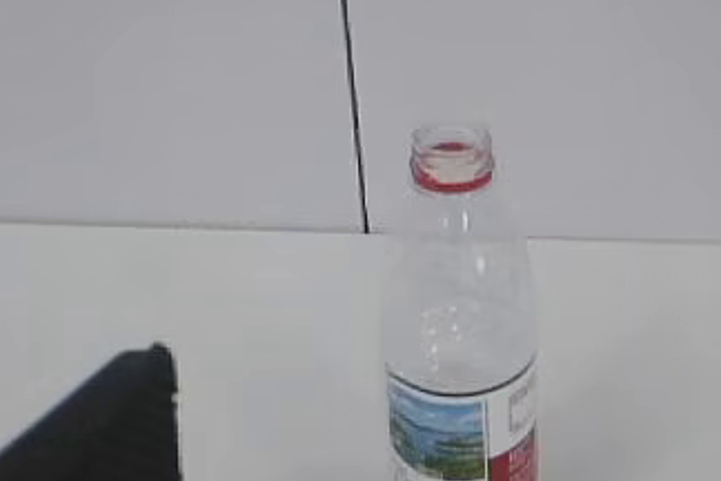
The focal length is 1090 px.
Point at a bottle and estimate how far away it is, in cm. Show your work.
Pixel: (459, 301)
Edge pixels: (386, 358), (535, 358)
Apparent span = 535 − 386 = 149 px
Physical span ≈ 5.8 cm
Depth = focal length × physical span ÷ apparent span = 1090 × 5.8 ÷ 149 = 42.4 cm
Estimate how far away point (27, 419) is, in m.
0.587
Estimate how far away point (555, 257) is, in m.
0.693
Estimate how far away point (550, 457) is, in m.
0.550
